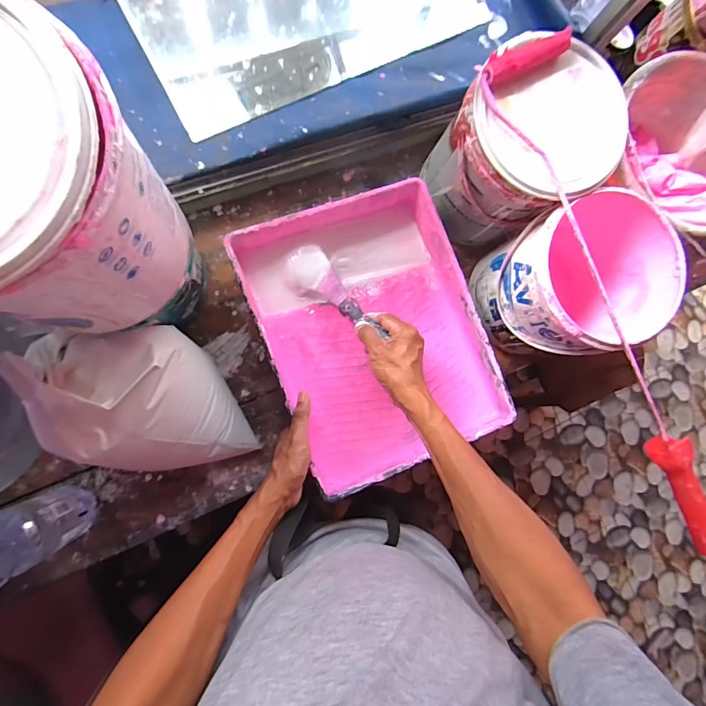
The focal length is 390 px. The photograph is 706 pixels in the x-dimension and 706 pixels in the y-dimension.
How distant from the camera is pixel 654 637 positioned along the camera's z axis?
146.0 centimetres

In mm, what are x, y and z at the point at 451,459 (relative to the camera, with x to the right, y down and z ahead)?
(99, 107, 396)

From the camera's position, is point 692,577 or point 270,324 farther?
point 692,577

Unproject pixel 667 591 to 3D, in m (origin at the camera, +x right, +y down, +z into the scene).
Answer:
(1.181, 0.895, 1.475)

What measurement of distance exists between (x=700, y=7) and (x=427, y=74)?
360 millimetres

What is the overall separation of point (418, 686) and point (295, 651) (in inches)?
3.32

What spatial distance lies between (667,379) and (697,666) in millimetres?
1099

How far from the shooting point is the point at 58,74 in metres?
0.210

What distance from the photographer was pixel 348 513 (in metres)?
0.594

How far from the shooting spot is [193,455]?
497 millimetres

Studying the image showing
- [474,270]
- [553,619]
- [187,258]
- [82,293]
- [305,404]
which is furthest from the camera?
[474,270]

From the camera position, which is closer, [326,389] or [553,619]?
[553,619]

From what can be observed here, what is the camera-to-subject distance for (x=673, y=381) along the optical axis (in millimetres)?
1510

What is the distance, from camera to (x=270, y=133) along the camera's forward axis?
1.741 feet

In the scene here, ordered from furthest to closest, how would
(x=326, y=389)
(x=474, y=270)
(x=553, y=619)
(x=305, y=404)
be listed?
(x=474, y=270)
(x=326, y=389)
(x=305, y=404)
(x=553, y=619)

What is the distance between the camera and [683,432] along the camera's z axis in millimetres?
1528

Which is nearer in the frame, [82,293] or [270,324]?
[82,293]

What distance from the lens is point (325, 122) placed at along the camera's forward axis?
0.532 meters

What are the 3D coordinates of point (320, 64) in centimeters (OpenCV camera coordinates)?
(-4.7, -41.3, 56.3)

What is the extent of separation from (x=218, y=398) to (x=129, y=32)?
51.5cm

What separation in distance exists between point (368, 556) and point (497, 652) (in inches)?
4.90

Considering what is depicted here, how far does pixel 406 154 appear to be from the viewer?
60.5 centimetres

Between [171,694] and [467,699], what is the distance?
221mm
